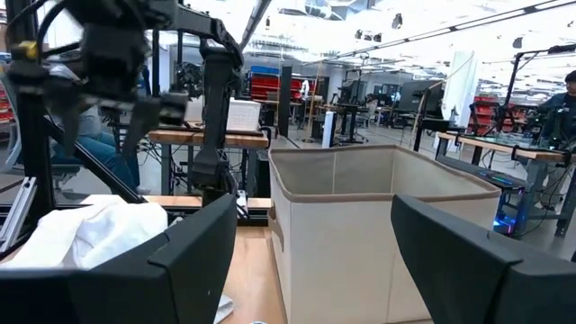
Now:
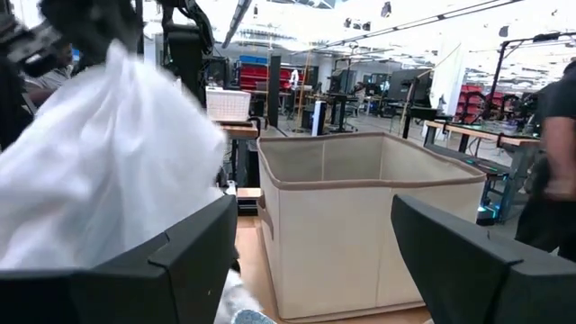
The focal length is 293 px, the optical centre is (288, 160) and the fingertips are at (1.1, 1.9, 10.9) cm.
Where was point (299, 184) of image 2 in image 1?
[310, 197]
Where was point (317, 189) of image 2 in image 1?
[328, 202]
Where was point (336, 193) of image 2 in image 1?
[347, 206]
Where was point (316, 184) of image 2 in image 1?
[327, 196]
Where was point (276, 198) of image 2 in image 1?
[288, 210]
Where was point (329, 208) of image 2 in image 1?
[341, 221]
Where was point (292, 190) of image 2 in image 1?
[303, 202]
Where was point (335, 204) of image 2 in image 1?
[346, 218]
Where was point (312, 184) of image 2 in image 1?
[324, 197]
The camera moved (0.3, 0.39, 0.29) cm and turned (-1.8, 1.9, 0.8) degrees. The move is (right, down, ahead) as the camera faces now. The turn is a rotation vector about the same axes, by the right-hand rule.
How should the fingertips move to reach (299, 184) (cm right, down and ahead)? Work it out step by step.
Same point in image 1: (310, 197)
Lens distortion: small
Without the rotation = (310, 197) rotated by (1.8, -1.9, -0.8) degrees = (301, 187)
Parallax in y = 187 − 184 = 3 px, too small to triangulate
Depth ≈ 35.8 cm
Right of the camera = (x − centre x) × depth ÷ focal length = (299 − 288) × 35.8 ÷ 293 = 1.3 cm
Down from the camera = (y − centre y) × depth ÷ focal length = (184 − 160) × 35.8 ÷ 293 = 2.9 cm
From the fingertips = (right, down, depth) − fingertips = (1.3, 2.9, 35.8) − (1.1, 1.9, 10.9) = (0.2, 1.0, 24.9) cm
Between the fingers? no
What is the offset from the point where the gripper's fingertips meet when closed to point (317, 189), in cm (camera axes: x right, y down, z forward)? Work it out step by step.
Same point in image 1: (328, 202)
Lens distortion: small
Without the rotation = (328, 202) rotated by (1.8, -1.9, -0.8) degrees = (319, 192)
Parallax in y = 192 − 189 = 3 px, too small to triangulate
Depth ≈ 36.0 cm
Right of the camera = (x − centre x) × depth ÷ focal length = (317 − 288) × 36.0 ÷ 293 = 3.6 cm
Down from the camera = (y − centre y) × depth ÷ focal length = (189 − 160) × 36.0 ÷ 293 = 3.6 cm
From the fingertips = (right, down, depth) − fingertips = (3.6, 3.6, 36.0) − (1.1, 1.9, 10.9) = (2.5, 1.7, 25.1) cm
Between the fingers? no
